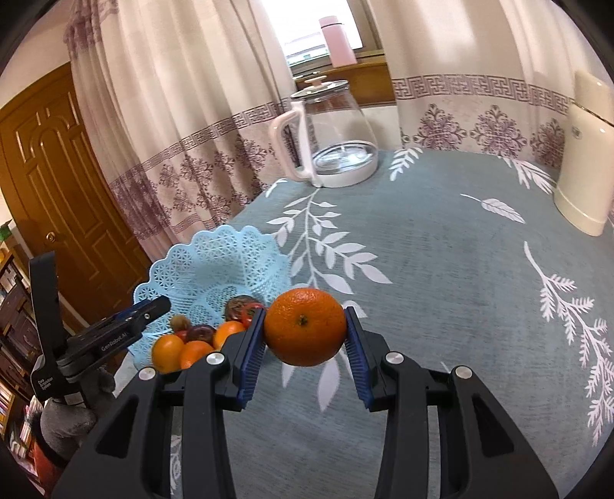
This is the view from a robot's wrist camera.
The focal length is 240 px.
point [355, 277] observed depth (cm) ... 26
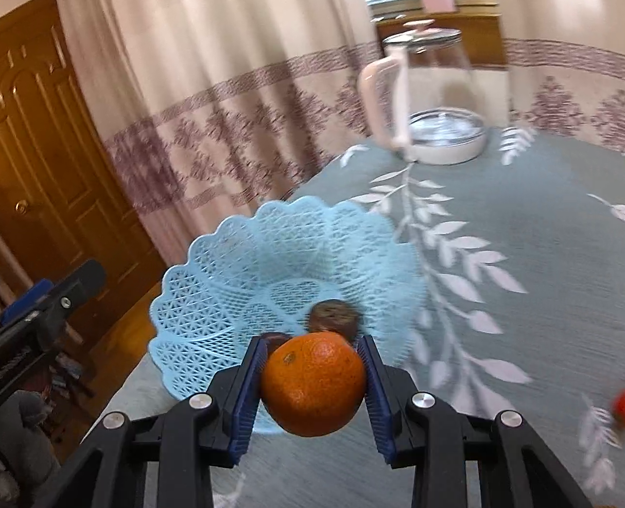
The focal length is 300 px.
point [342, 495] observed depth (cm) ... 14
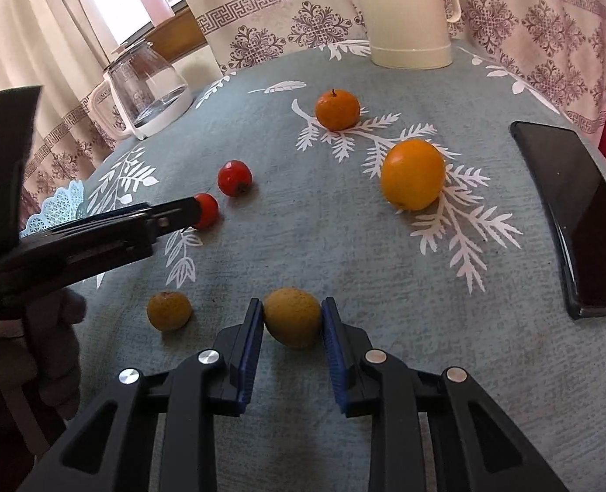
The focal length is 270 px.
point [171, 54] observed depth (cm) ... 51
